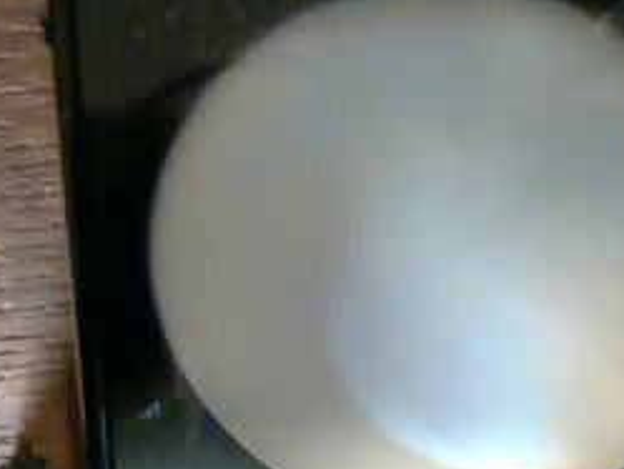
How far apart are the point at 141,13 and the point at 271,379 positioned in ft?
0.127

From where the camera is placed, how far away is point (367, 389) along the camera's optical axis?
8.5cm

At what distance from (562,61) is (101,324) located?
56mm

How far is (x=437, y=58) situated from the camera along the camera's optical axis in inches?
2.91

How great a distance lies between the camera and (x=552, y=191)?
0.248 feet

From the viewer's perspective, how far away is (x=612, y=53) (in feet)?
0.235

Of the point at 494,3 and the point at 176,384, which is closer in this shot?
the point at 494,3

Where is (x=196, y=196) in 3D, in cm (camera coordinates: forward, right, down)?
(8.3, -1.1, -0.4)

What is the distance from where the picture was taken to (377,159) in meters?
0.077

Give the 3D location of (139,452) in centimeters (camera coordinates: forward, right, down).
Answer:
(9.8, -1.9, 2.5)

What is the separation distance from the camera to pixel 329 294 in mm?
83

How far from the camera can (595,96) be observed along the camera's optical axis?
7.3 centimetres

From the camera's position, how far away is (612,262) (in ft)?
0.253

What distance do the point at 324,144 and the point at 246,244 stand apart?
0.013 m

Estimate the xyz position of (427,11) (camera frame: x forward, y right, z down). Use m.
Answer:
(0.073, 0.011, -0.020)

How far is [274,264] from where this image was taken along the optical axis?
83 millimetres

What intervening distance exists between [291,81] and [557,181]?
0.088 ft
